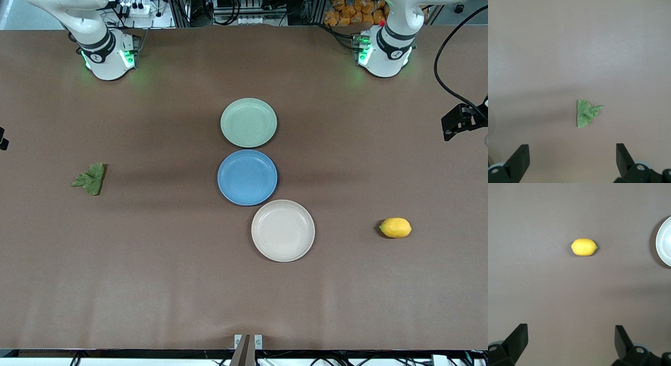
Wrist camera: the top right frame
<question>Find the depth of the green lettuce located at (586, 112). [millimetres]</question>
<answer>~603 millimetres</answer>
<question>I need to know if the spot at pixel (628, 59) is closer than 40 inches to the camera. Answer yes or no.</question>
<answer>yes</answer>
